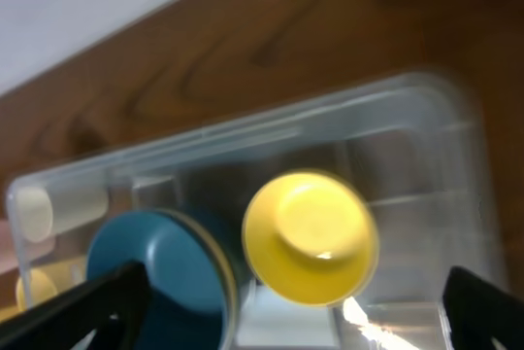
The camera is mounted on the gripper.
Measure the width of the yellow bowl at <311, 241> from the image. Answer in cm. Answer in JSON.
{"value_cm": 11.9}
